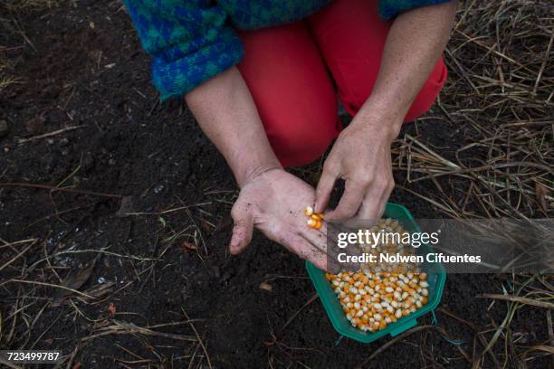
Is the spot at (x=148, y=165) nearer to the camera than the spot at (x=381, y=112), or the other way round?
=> The spot at (x=381, y=112).
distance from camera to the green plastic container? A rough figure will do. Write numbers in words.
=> Seventy-eight centimetres.
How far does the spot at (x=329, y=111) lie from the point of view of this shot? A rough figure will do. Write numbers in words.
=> Eighty-eight centimetres.
